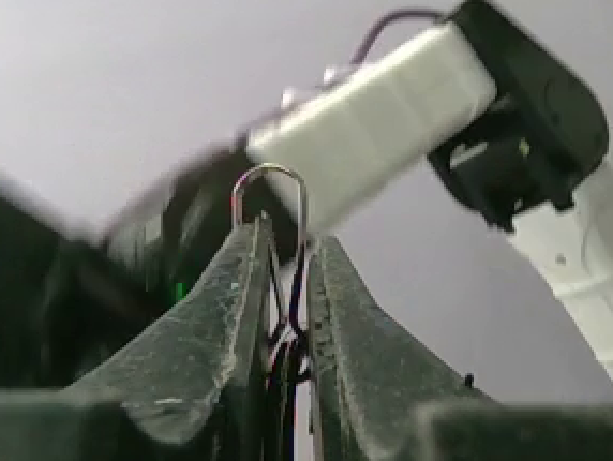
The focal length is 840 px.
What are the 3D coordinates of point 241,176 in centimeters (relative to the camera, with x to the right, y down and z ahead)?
(-2.7, -2.2, 34.7)

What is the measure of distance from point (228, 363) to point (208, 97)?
71.0cm

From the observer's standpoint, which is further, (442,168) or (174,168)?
(174,168)

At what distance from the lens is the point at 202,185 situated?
0.34 m

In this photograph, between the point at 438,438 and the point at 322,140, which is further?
the point at 322,140

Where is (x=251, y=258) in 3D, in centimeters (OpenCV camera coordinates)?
(-0.8, 0.4, 12.9)

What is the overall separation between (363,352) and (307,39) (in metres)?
0.69

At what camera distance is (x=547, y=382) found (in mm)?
839

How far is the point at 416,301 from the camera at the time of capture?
32.55 inches

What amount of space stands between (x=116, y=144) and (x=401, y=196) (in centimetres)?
27.6

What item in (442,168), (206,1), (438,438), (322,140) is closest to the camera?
(438,438)

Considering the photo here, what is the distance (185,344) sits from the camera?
95mm

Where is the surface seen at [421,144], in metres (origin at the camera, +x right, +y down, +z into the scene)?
(0.055, -0.042, 0.403)

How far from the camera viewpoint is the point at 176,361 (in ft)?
0.29

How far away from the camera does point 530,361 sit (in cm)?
83.4

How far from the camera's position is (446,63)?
0.41 m

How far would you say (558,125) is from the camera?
44.0 centimetres

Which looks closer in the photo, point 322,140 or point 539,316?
point 322,140

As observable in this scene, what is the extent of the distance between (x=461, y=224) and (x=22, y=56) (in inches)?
17.61

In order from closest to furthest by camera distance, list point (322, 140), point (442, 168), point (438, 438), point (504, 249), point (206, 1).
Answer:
1. point (438, 438)
2. point (322, 140)
3. point (442, 168)
4. point (206, 1)
5. point (504, 249)

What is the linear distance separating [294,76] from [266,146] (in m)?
0.42

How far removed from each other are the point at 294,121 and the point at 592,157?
178 mm

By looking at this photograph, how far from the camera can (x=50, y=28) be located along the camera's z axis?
777 mm
